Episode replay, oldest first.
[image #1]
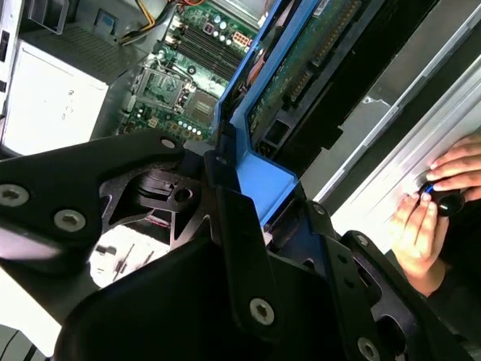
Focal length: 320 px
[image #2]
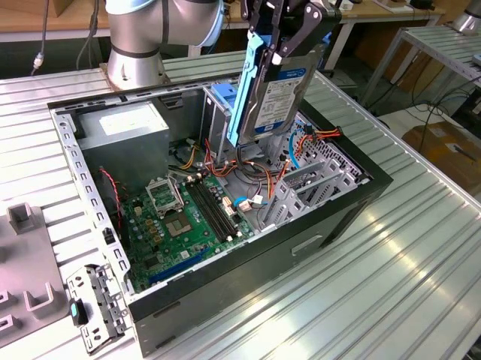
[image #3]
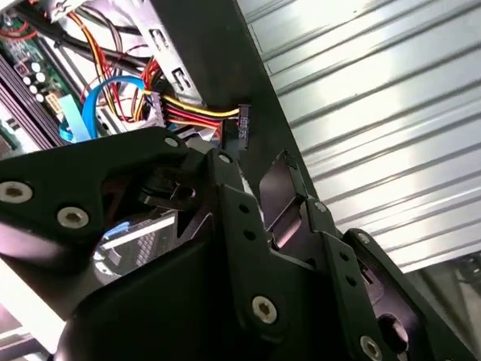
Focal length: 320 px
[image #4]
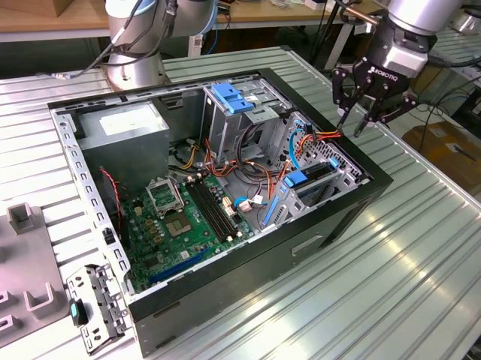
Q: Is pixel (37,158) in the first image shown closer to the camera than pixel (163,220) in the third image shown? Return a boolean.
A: True
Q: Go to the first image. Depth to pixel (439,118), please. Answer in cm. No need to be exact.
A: About 47 cm
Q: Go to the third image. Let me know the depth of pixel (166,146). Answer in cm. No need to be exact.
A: About 11 cm
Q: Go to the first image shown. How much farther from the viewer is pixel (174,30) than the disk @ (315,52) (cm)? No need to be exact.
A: About 26 cm
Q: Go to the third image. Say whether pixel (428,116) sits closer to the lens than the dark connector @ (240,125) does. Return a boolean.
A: False
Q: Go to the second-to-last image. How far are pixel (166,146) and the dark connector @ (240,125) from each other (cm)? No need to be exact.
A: About 6 cm
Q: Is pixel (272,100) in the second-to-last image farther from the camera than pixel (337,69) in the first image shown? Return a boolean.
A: True
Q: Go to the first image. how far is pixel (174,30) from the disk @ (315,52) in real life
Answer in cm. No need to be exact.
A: About 31 cm
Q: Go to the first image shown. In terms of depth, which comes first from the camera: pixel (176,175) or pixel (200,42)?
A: Pixel (176,175)
